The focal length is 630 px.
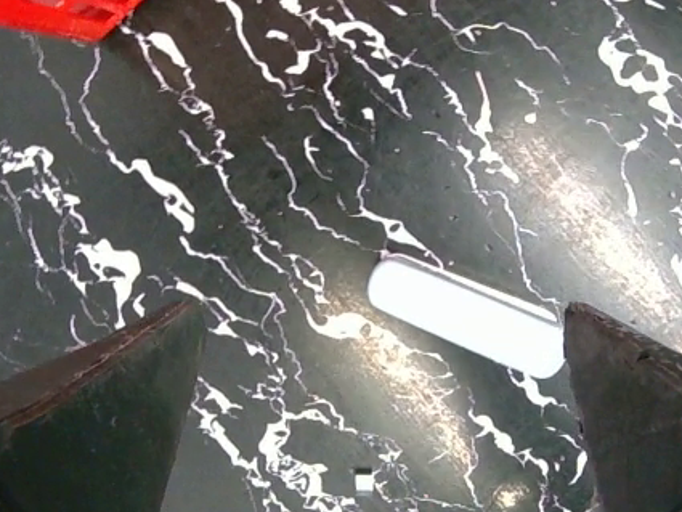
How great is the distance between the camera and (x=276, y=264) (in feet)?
1.203

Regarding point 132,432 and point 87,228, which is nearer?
point 132,432

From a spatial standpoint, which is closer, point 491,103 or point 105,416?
point 105,416

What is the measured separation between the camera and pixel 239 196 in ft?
1.198

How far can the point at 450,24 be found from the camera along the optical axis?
0.339m

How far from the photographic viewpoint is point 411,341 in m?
0.362

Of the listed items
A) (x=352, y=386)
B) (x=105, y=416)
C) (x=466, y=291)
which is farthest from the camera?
(x=352, y=386)

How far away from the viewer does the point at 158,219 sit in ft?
1.224

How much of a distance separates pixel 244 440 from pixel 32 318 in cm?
14.7

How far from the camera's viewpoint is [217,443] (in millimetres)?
383

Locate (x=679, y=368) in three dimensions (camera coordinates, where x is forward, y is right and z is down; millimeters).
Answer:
(96, 54, 18)

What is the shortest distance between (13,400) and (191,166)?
0.959 ft

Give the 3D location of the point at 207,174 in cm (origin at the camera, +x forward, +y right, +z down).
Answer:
(36.6, -7.6, -4.8)

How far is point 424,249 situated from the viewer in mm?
355

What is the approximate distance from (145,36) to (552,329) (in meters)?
0.277

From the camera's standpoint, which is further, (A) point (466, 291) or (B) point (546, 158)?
(B) point (546, 158)

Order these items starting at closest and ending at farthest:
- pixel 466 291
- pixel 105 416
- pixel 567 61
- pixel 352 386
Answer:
pixel 105 416
pixel 466 291
pixel 567 61
pixel 352 386

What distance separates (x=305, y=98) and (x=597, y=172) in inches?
6.67

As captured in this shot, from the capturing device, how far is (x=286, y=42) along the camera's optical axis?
35.2 centimetres

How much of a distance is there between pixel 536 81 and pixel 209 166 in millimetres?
192

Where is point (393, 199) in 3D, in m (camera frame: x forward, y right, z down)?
(0.354, 0.030, -0.032)

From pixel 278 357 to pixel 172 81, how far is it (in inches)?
6.73

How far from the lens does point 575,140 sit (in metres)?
0.337
